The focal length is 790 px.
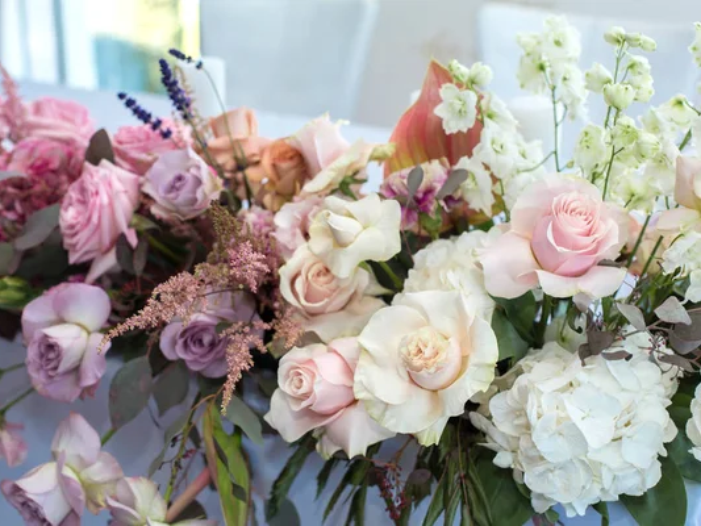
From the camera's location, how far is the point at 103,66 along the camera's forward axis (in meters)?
3.29

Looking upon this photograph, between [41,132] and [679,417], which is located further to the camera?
[41,132]

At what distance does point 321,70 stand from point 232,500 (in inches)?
62.5

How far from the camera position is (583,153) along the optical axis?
53 centimetres

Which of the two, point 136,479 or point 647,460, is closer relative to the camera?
point 647,460

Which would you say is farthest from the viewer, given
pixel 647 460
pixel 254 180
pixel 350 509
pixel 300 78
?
pixel 300 78

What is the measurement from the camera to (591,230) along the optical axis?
476 mm

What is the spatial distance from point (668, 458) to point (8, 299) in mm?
560

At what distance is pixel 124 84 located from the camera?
3336 mm

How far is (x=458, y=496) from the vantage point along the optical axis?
1.66 ft

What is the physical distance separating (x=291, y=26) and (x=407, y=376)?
1.67 meters

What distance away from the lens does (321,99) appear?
208 cm

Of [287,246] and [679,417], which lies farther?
[287,246]

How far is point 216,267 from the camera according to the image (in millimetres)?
566

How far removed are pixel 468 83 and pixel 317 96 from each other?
1521 mm

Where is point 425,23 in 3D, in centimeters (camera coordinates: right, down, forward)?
(27, -87, 287)

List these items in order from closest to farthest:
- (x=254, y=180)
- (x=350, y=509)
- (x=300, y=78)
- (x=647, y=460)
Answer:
(x=647, y=460) → (x=350, y=509) → (x=254, y=180) → (x=300, y=78)

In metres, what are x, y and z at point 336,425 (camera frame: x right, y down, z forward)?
(-0.01, 0.10, 0.51)

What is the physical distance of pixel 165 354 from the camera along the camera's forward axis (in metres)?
0.62

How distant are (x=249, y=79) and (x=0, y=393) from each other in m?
1.45

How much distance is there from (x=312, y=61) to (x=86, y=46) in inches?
63.0

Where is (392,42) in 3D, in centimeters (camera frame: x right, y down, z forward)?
(16, -83, 297)

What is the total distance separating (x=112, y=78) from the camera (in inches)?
130
